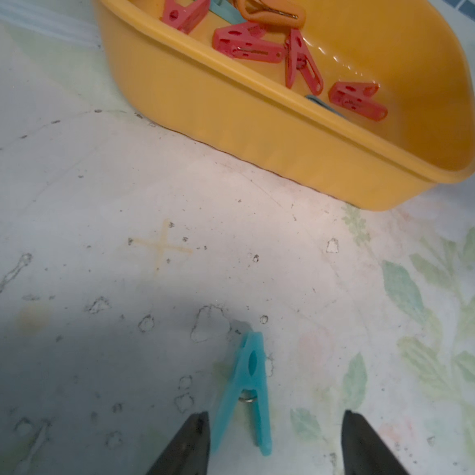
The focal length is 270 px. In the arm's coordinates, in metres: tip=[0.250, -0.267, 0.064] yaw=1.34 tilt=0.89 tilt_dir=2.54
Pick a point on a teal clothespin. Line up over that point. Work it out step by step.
Teal clothespin: at (249, 379)
Going straight down, the gripper lands at: (239, 401)
Gap right in the image ≈ 0.005 m
Gap up in the image ≈ 0.009 m
Image right, in the arm's axes = (cos(yaw), sin(yaw)) = (cos(1.34), sin(1.34)) = (0.229, 0.973)
Image up, in the arm's axes = (-sin(yaw), cos(yaw)) = (-0.973, 0.229)
Move = gap right × image right + gap up × image up = 0.005 × (0.229, 0.973) + 0.009 × (-0.973, 0.229) = (-0.008, 0.007) m
New position = tip + move = (0.250, -0.267) + (-0.008, 0.007) = (0.242, -0.260) m
Distance to move = √((-0.008)² + 0.007²) = 0.011 m
Lined up to begin with (within 0.02 m)? 0.011 < 0.02, so yes
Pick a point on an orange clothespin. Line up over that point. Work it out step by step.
Orange clothespin: at (293, 16)
Going straight down, the gripper lands at: (239, 401)
Gap right in the image ≈ 0.029 m
Gap up in the image ≈ 0.264 m
Image right, in the arm's axes = (cos(yaw), sin(yaw)) = (cos(1.34), sin(1.34)) = (0.229, 0.973)
Image up, in the arm's axes = (-sin(yaw), cos(yaw)) = (-0.973, 0.229)
Move = gap right × image right + gap up × image up = 0.029 × (0.229, 0.973) + 0.264 × (-0.973, 0.229) = (-0.250, 0.089) m
New position = tip + move = (0.250, -0.267) + (-0.250, 0.089) = (0.000, -0.178) m
Distance to move = √((-0.250)² + 0.089²) = 0.265 m
Lined up to begin with (within 0.02 m)? 0.265 ≥ 0.02, so no
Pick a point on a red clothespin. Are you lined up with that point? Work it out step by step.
Red clothespin: at (350, 95)
Going straight down, the gripper lands at: (239, 401)
Gap right in the image ≈ 0.088 m
Gap up in the image ≈ 0.219 m
Image right, in the arm's axes = (cos(yaw), sin(yaw)) = (cos(1.34), sin(1.34)) = (0.229, 0.973)
Image up, in the arm's axes = (-sin(yaw), cos(yaw)) = (-0.973, 0.229)
Move = gap right × image right + gap up × image up = 0.088 × (0.229, 0.973) + 0.219 × (-0.973, 0.229) = (-0.193, 0.136) m
New position = tip + move = (0.250, -0.267) + (-0.193, 0.136) = (0.057, -0.131) m
Distance to move = √((-0.193)² + 0.136²) = 0.236 m
Lined up (within 0.02 m)? 0.236 ≥ 0.02, so no
